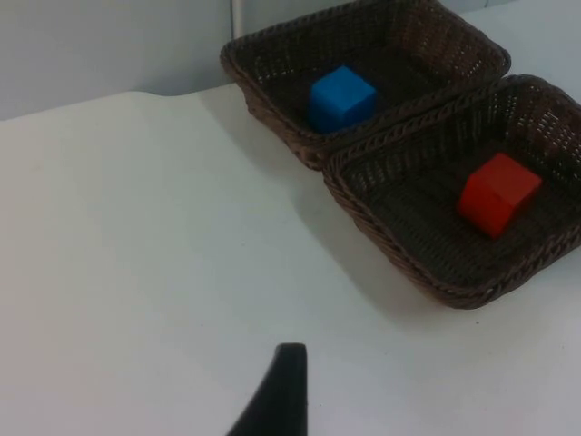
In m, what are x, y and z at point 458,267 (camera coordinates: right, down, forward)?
(0.150, 0.036, 0.508)

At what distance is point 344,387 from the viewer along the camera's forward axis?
44.6 centimetres

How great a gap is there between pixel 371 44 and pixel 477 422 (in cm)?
47.9

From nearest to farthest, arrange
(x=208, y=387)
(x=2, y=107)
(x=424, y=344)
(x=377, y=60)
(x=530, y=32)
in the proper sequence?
1. (x=208, y=387)
2. (x=424, y=344)
3. (x=2, y=107)
4. (x=377, y=60)
5. (x=530, y=32)

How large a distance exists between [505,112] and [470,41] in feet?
0.338

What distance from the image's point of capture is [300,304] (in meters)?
0.493

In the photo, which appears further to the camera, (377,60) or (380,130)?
(377,60)

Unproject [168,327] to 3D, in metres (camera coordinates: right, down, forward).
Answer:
(-0.106, 0.084, 0.472)

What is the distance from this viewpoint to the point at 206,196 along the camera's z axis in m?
0.569

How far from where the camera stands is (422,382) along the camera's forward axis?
1.481 feet

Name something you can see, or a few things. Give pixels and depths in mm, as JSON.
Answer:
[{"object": "blue cube", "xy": [342, 99], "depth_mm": 571}, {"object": "red cube", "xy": [497, 193], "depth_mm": 502}]

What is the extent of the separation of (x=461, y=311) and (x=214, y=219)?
0.248 m

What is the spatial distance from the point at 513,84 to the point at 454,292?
11.39 inches

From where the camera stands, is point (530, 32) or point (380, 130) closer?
point (380, 130)

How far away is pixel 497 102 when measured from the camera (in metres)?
0.606

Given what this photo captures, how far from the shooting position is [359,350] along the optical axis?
46.7cm

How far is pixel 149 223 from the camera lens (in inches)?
21.38

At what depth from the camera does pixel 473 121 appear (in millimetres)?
598
